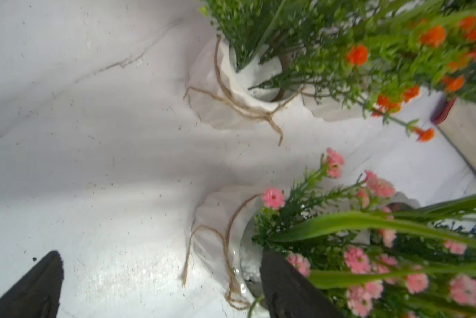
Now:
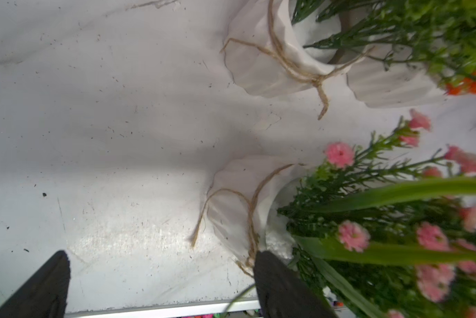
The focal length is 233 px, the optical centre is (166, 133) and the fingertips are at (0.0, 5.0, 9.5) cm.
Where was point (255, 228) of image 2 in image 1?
[231, 262]
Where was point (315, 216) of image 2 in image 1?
[277, 245]
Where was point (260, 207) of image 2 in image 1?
[232, 242]
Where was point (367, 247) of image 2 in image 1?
[309, 275]
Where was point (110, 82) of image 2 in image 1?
[87, 141]
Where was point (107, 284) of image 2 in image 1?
out of view
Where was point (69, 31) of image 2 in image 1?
[44, 101]
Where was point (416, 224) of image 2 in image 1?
[344, 249]
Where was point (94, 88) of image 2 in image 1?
[73, 149]
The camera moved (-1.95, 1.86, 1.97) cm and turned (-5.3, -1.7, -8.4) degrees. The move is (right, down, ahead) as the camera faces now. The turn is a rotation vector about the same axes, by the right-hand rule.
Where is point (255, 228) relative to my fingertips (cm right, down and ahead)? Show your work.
Match in image 1: (231, 262)
Lens distortion: small
With the camera's turn undone = (231, 262) rotated by (5.3, 1.7, 8.4) degrees = (218, 244)
Parallax in x = 218 - 255 = -37 px
Pixels from centre = 218 - 166 = 52 px
Depth = (focal length × move right - pixels from centre × move ahead) / parallax = (233 × (-1.95) - 52 × 1.97) / (-37) = (-454.35 - 102.44) / (-37) = -556.79 / (-37) = 15.0 cm
Right of the camera ≈ 5.8 cm
Down from the camera ≈ 5.8 cm
From the fingertips = (right, down, depth) - fingertips = (5.8, 5.8, 15.0) - (0.0, 5.0, 9.5) = (5.8, 0.8, 5.5) cm
Between the fingers? no
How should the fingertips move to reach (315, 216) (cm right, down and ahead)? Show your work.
Match in image 1: (277, 245)
Lens distortion: small
With the camera's turn undone = (277, 245) rotated by (5.3, 1.7, 8.4) degrees = (265, 236)
Parallax in x = 265 - 315 = -50 px
Pixels from centre = 265 - 166 = 99 px
Depth = (focal length × move right - pixels from centre × move ahead) / parallax = (233 × (-1.95) - 99 × 1.97) / (-50) = (-454.35 - 195.03) / (-50) = -649.38 / (-50) = 13.0 cm
Right of the camera ≈ 8.4 cm
Down from the camera ≈ 4.4 cm
From the fingertips = (right, down, depth) - fingertips = (8.4, 4.4, 13.0) - (0.0, 5.0, 9.5) = (8.4, -0.6, 3.5) cm
Between the fingers? no
